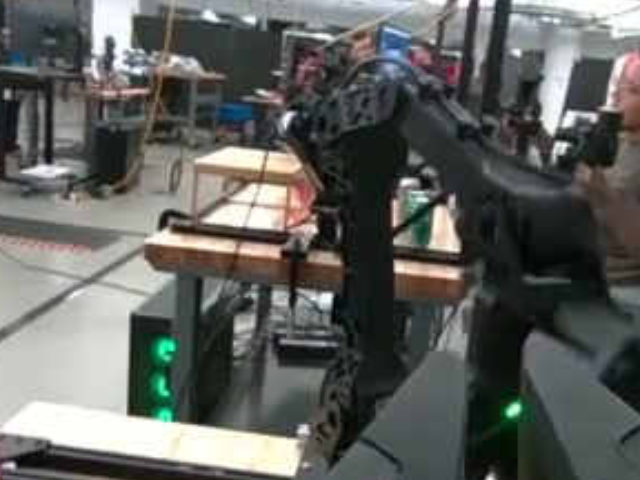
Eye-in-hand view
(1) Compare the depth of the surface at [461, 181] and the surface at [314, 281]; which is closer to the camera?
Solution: the surface at [461, 181]
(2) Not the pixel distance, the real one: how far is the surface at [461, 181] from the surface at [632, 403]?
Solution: 19 cm
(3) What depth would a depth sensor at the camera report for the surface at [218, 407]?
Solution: 251 cm
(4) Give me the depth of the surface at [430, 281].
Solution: 166 cm
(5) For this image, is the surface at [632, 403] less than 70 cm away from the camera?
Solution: yes
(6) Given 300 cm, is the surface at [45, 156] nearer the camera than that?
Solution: no
